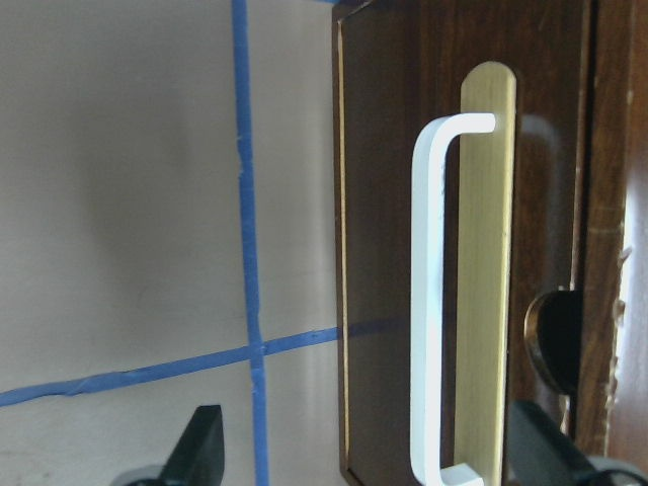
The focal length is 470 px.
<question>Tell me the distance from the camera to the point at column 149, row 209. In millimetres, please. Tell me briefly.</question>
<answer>287 mm.</answer>
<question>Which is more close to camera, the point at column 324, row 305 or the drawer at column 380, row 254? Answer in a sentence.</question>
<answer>The nearer one is the drawer at column 380, row 254.</answer>
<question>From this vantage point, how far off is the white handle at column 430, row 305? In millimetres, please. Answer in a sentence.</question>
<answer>The depth is 189 mm.</answer>
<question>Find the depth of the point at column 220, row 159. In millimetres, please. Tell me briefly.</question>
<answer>Around 301 mm.</answer>
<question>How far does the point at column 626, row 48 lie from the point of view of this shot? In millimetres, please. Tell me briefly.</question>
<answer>About 142 mm from the camera.</answer>
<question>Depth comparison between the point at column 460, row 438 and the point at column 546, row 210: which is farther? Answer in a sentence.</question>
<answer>The point at column 460, row 438 is further away.</answer>
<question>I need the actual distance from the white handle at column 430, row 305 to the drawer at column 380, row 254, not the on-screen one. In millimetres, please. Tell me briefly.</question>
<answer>About 104 mm.</answer>
